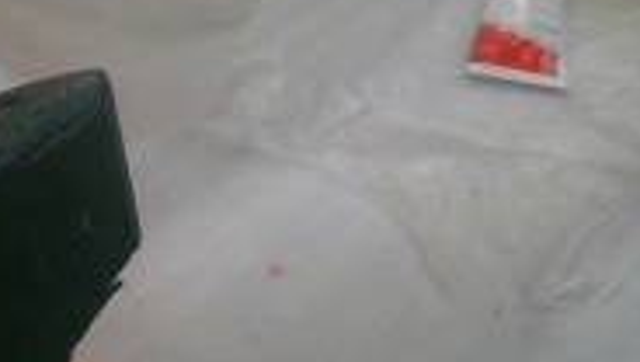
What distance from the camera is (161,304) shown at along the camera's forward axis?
20.4cm

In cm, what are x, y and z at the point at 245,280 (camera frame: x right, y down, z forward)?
(-1.8, 2.6, 20.6)

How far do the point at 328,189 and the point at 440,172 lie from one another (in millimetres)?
33

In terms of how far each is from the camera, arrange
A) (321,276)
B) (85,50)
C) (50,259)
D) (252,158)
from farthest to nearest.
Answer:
(85,50)
(252,158)
(321,276)
(50,259)

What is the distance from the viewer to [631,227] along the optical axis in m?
0.205

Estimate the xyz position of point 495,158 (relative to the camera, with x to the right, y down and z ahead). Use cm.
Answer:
(5.3, -0.7, 22.2)

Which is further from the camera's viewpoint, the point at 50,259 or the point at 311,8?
the point at 311,8

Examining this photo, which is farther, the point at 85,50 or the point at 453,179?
the point at 85,50

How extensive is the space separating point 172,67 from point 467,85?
93 mm

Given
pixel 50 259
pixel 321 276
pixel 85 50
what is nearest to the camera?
pixel 50 259

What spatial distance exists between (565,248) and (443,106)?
6.1 cm

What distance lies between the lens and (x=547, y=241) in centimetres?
20.5

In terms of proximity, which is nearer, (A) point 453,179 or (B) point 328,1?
(A) point 453,179

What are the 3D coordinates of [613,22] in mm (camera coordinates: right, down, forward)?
(104, -56, 252)

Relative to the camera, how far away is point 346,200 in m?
0.218

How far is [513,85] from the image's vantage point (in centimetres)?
23.8

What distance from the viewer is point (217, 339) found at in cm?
19.7

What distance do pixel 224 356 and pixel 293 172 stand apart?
0.057m

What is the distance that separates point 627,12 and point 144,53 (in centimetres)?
16.6

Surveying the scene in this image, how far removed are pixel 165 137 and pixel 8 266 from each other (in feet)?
0.547

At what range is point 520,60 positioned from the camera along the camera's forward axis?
240 mm

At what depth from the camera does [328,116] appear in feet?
0.771

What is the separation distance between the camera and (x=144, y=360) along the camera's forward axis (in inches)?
7.70
